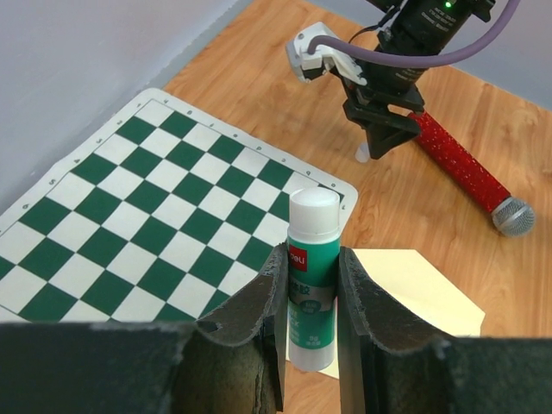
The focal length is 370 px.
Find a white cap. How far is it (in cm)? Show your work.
Pixel: (313, 202)
Opposite edges: (314, 187), (314, 242)
Size in pixels = 242 - 187 = 55 px
Actual size ≈ 1.9 cm
Depth = focal length * actual size / size in pixels = 370 * 1.9 / 55 = 12.8 cm
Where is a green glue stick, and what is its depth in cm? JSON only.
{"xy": [313, 235], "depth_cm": 12.6}
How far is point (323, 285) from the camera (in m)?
0.134
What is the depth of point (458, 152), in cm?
52.7
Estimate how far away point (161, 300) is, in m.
0.384
